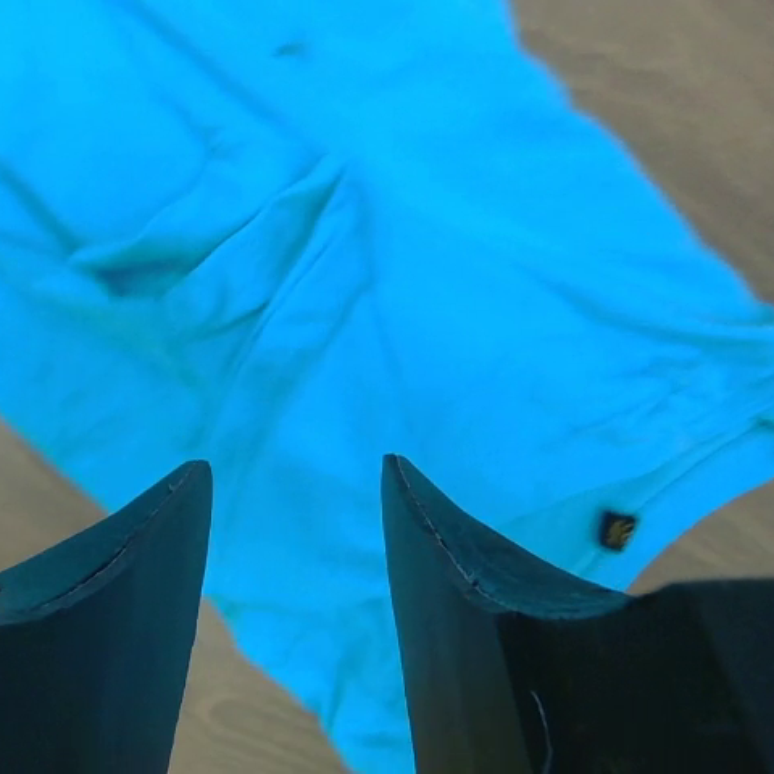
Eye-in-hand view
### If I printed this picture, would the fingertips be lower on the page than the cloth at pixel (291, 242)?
yes

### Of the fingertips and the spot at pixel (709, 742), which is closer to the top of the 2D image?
the fingertips

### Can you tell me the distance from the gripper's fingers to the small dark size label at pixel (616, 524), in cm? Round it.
18 cm

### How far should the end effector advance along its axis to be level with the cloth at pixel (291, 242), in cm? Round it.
10 cm

